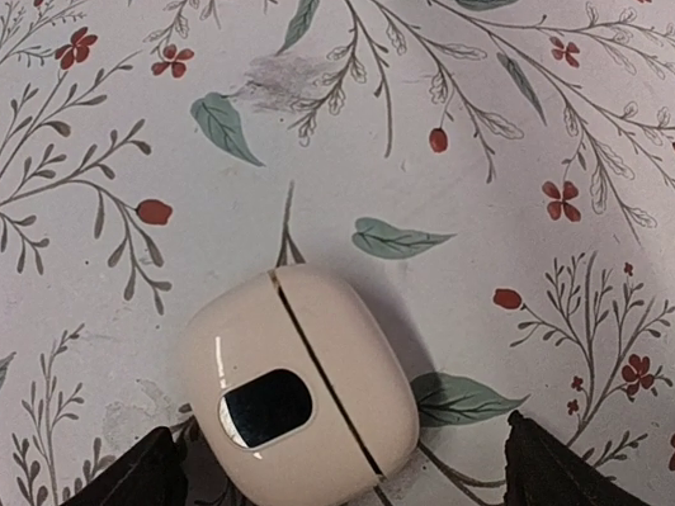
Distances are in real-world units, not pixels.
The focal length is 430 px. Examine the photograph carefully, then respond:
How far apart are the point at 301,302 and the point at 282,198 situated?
0.124ft

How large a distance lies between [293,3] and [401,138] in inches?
2.61

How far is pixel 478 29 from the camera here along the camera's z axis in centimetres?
13.3

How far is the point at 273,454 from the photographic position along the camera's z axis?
0.078 meters

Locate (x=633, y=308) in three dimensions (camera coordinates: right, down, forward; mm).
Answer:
(89, 18, 109)

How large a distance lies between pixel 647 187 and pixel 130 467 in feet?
0.547

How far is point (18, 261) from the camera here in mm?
110

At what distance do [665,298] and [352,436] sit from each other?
0.107 m

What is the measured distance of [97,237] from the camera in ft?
0.369

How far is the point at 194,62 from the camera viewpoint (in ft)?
0.419

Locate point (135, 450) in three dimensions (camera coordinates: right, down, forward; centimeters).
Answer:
(-4.3, 4.3, 8.0)

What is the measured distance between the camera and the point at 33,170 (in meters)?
0.118

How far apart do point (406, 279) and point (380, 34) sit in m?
0.082

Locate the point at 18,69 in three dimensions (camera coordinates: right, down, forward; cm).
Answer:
(-12.8, -7.1, 12.9)

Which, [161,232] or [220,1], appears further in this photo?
[220,1]

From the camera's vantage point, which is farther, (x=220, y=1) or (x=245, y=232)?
(x=220, y=1)

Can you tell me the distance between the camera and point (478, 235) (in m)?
0.114

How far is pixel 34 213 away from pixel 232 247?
69 mm

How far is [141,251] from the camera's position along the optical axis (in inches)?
4.39

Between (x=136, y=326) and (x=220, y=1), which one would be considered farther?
(x=220, y=1)

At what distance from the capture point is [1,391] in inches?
3.93
